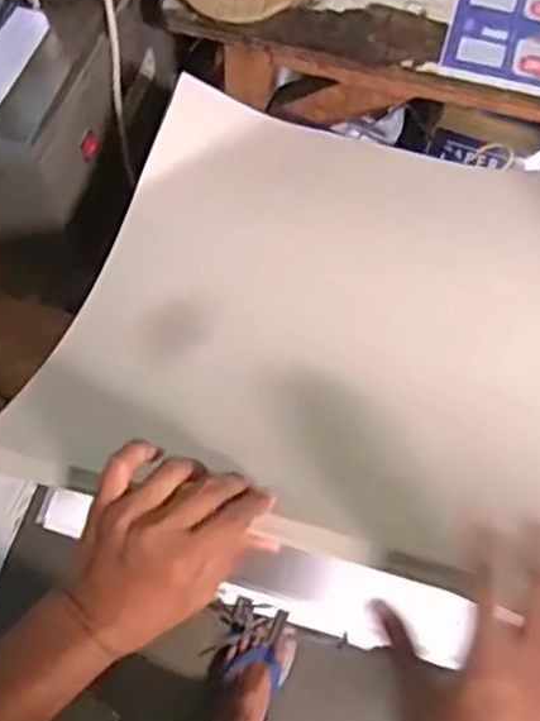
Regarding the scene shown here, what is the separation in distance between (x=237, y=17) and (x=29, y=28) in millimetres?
206

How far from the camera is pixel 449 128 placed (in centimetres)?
131.5

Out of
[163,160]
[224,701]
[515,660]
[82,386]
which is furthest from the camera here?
[224,701]

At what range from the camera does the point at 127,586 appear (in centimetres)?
45.3

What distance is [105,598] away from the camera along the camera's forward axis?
456 mm

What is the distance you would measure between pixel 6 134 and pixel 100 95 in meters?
0.138

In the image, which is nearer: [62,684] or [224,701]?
[62,684]

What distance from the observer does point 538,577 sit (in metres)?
0.455

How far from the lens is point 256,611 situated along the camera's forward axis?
1.297 metres

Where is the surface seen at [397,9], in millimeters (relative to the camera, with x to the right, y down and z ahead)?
(133, -366, 782)

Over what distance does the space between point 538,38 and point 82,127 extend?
1.556ft

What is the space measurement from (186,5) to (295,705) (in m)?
1.131

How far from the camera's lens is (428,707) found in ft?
1.447

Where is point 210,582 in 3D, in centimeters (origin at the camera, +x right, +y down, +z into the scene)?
(-3.8, 13.9, 49.0)

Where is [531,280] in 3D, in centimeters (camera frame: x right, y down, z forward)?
(24.9, -7.7, 72.7)

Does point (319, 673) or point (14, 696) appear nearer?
point (14, 696)

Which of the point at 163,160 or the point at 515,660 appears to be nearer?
the point at 515,660

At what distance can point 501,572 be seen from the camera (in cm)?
44.9

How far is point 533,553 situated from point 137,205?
1.511 ft

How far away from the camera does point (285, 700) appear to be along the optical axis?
53.67 inches

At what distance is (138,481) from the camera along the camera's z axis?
0.480 m

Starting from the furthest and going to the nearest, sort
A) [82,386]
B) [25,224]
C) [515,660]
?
[25,224] > [82,386] > [515,660]

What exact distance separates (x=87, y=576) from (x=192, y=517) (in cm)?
7.2
